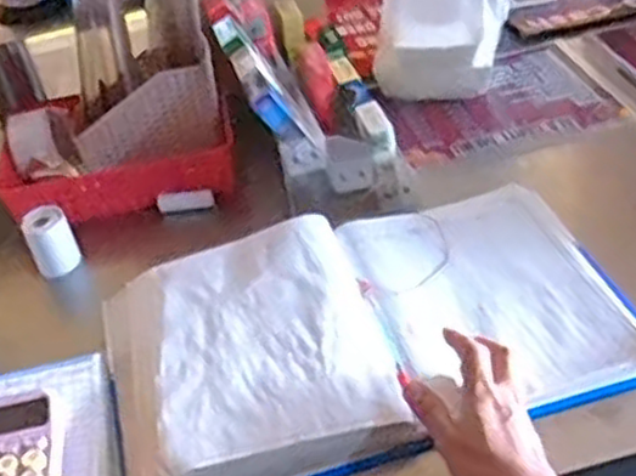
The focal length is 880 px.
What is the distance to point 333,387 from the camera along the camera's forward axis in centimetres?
68.5

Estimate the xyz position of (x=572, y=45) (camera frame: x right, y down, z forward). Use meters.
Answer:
(0.331, -0.251, 1.150)

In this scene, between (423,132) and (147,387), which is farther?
(423,132)

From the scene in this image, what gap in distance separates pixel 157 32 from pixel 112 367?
36.9 centimetres

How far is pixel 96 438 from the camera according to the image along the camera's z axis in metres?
0.710

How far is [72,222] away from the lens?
95.2cm

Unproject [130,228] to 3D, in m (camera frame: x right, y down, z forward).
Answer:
(-0.208, -0.010, 0.984)

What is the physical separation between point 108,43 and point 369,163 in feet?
0.991

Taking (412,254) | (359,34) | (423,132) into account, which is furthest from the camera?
(359,34)

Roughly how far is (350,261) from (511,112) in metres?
0.334

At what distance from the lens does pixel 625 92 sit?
1.040 m

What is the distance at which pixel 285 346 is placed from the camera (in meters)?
0.732

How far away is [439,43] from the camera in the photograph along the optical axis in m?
1.039

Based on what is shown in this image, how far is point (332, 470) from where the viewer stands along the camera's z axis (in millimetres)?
673

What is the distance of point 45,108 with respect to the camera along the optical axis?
3.413ft

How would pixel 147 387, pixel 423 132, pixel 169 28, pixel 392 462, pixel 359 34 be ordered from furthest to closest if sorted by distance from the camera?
pixel 359 34
pixel 423 132
pixel 169 28
pixel 147 387
pixel 392 462

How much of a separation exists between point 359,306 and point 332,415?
12.7 centimetres

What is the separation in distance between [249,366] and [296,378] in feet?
0.147

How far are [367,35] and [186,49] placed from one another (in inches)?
13.57

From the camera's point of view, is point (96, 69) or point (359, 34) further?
point (359, 34)

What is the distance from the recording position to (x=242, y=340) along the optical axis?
2.459 ft

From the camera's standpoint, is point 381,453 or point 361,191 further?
point 361,191

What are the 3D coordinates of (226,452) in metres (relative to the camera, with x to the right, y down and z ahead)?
(-0.068, 0.160, 0.656)
